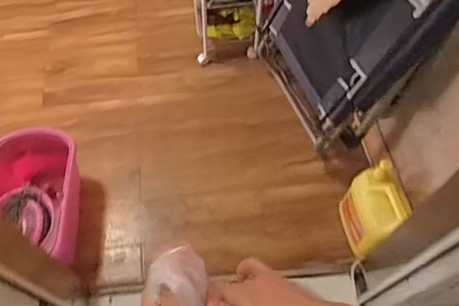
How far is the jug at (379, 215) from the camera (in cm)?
121.5
